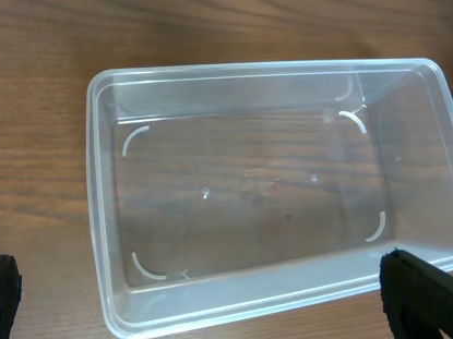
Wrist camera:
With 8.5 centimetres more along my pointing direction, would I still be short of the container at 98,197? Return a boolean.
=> True
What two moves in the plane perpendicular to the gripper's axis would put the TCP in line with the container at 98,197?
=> 7.5 centimetres left, 6.4 centimetres down
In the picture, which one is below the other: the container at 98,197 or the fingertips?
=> The fingertips
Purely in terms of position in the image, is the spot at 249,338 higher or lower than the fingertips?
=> Lower
